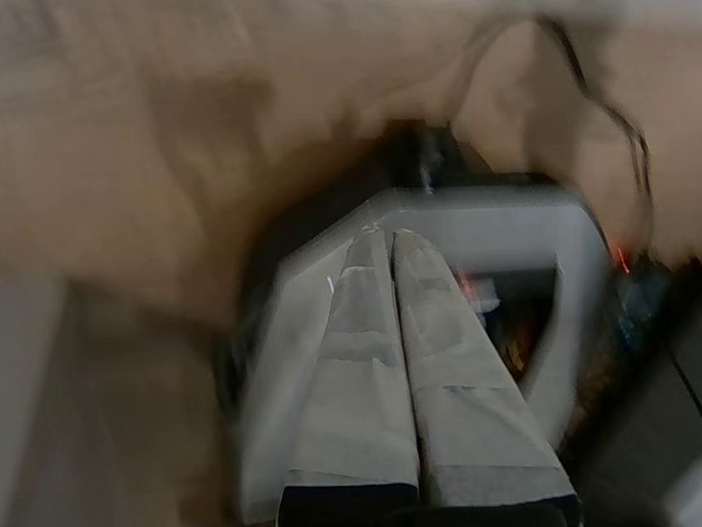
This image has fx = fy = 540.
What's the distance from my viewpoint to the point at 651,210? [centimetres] Around 103.5 centimetres
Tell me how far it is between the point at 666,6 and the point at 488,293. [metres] Around 0.503 metres
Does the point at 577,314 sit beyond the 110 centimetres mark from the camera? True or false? False
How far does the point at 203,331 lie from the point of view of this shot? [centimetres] Around 94.5 centimetres
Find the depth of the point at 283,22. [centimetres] Around 67.4 centimetres
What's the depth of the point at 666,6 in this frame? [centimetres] Around 78.6 centimetres
